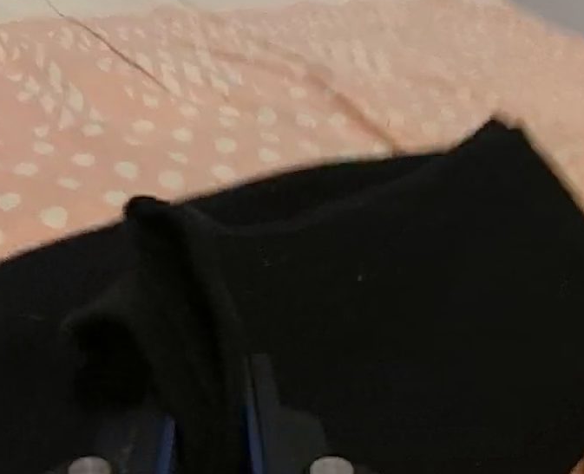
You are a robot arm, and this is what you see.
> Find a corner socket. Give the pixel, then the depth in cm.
Not in view
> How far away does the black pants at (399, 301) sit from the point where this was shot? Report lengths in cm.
16.6
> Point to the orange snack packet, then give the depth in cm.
No orange snack packet in view
